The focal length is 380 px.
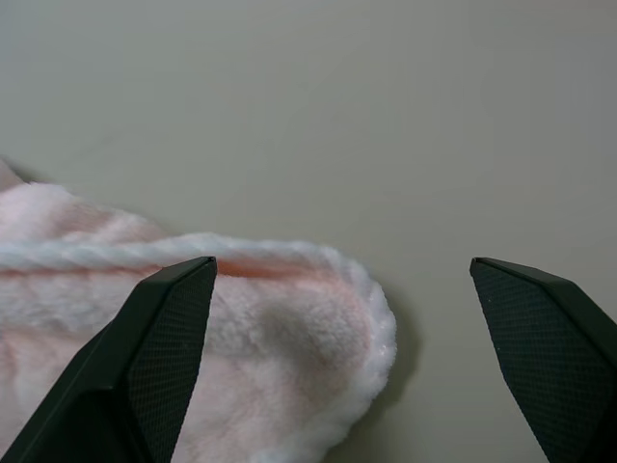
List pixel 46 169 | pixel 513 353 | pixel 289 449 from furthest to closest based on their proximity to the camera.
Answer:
pixel 46 169 → pixel 289 449 → pixel 513 353

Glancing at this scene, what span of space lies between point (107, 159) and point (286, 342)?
0.414 ft

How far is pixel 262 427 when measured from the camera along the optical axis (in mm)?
119

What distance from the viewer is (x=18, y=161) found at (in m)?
0.180

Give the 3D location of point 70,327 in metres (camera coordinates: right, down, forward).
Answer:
(-0.074, 0.031, 0.120)

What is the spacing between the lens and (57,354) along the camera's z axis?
0.396ft

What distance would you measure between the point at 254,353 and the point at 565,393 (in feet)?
0.288

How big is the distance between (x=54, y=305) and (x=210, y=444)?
0.217 feet

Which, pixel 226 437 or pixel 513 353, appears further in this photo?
pixel 226 437

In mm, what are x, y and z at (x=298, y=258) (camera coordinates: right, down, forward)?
(-2, 9, 133)

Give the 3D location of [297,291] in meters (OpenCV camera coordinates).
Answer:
(-0.002, 0.021, 0.133)

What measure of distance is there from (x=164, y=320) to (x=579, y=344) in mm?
71

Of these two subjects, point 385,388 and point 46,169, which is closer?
point 385,388

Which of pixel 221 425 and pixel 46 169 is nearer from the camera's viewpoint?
pixel 221 425

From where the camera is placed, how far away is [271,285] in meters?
0.133

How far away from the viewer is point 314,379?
0.125 m

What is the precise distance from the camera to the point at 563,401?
6.6 centimetres

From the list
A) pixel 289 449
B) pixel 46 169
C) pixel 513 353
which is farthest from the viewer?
pixel 46 169

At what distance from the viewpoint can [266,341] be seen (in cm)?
12.8

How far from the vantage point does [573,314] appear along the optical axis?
66 mm

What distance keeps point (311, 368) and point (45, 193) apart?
0.415ft

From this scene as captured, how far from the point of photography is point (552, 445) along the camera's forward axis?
0.226 ft

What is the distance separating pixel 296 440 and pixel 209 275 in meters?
0.061
